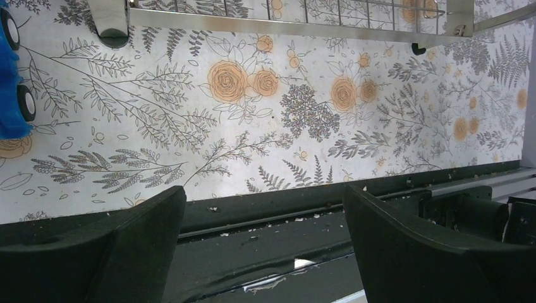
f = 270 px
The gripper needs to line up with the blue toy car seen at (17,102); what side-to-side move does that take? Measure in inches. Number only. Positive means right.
-6.2

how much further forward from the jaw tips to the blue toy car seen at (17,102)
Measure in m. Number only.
0.054

